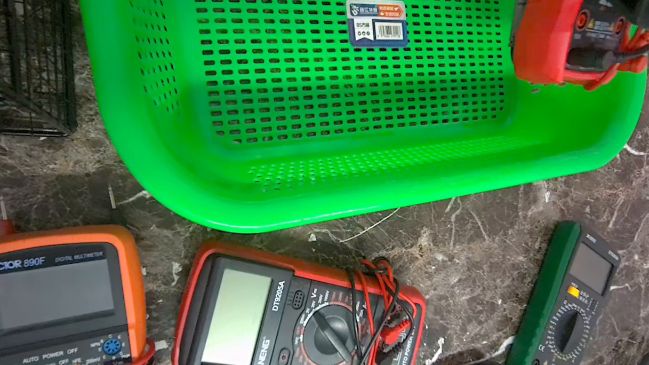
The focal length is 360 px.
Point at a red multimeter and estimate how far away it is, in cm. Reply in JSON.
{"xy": [273, 325], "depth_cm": 25.3}
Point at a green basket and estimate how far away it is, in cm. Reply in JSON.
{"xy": [273, 127], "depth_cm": 26.4}
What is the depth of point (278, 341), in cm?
25.7
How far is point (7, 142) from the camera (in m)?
0.218
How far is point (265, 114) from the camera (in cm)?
26.1
